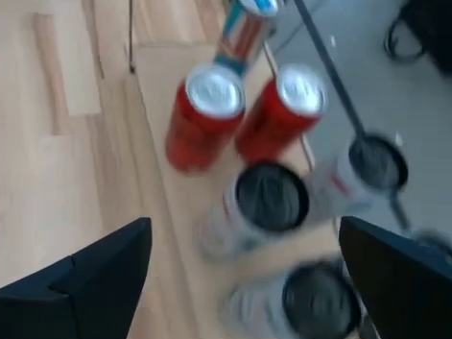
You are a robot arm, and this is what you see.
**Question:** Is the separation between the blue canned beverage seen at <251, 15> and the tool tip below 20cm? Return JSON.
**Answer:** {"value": false}

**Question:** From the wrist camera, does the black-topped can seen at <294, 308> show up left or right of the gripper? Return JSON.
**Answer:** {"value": "right"}

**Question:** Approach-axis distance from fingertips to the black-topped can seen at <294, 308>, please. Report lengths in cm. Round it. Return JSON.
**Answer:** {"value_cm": 5}

